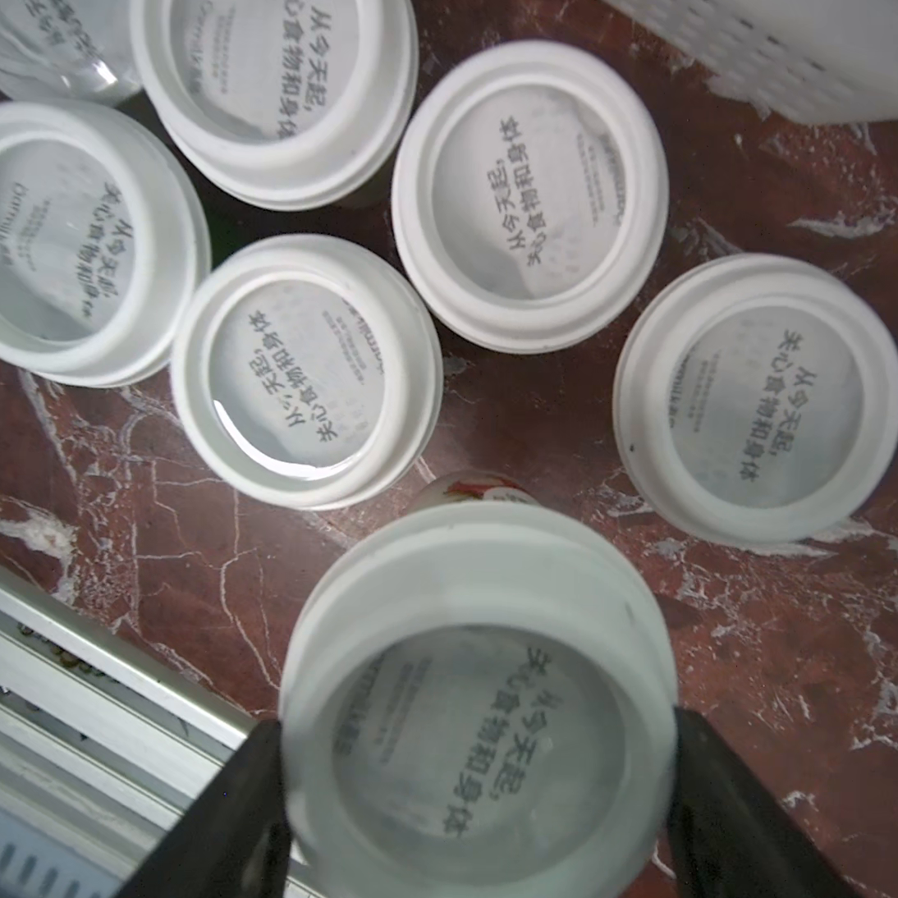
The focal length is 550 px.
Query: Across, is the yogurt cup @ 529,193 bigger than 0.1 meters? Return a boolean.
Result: false
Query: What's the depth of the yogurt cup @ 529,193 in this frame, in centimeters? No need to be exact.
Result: Approximately 15 centimeters.
